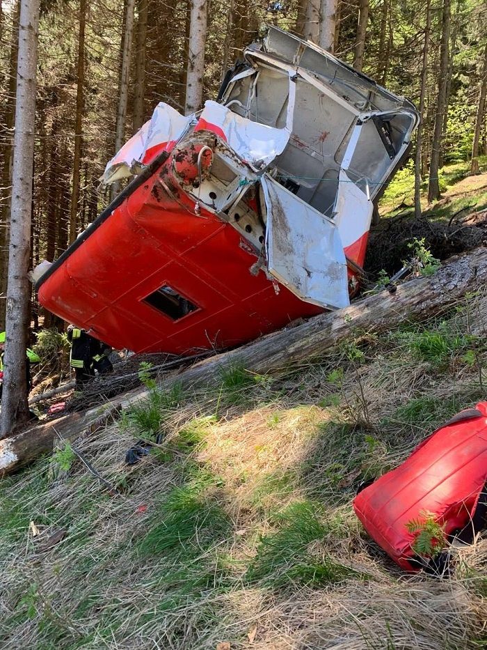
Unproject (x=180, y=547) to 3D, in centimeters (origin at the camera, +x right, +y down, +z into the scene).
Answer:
(-38, 134, 305)

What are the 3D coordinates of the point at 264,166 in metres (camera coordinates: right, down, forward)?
(0.20, -1.55, 4.98)

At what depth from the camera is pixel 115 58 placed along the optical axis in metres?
15.3

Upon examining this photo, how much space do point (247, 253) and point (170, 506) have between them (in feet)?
8.69

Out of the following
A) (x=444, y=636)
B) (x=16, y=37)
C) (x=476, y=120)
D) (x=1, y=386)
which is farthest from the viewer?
(x=476, y=120)

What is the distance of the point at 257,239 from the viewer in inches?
202

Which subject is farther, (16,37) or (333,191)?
(16,37)

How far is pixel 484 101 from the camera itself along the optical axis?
63.9ft

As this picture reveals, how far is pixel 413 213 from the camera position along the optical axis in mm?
14055

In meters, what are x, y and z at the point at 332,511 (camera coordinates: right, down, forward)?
(0.51, 1.06, 2.88)

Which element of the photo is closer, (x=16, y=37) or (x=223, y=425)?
(x=223, y=425)

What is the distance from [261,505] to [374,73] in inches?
576

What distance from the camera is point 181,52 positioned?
15.3 meters

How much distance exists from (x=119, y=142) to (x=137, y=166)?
552 cm

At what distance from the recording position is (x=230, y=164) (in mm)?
4789

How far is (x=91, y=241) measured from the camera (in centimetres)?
529

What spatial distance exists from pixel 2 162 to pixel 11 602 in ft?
44.1

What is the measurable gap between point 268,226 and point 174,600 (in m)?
3.13

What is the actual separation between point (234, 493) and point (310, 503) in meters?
0.58

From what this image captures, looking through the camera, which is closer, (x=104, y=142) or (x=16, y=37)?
(x=16, y=37)

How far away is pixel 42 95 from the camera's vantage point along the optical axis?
14211 mm

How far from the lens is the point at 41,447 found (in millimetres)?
4957

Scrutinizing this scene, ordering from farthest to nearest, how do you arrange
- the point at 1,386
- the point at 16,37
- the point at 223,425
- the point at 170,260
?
1. the point at 16,37
2. the point at 1,386
3. the point at 170,260
4. the point at 223,425
